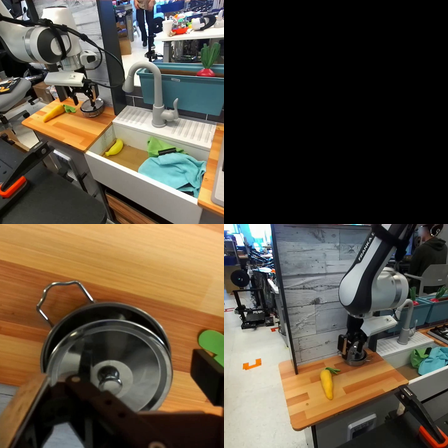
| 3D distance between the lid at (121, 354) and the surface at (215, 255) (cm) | 10 |
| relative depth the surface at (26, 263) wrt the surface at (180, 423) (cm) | 7 |
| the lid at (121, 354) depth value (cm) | 16 |
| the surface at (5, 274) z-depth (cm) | 17 |
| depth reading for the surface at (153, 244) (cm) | 17 |
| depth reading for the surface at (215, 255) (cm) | 17 |
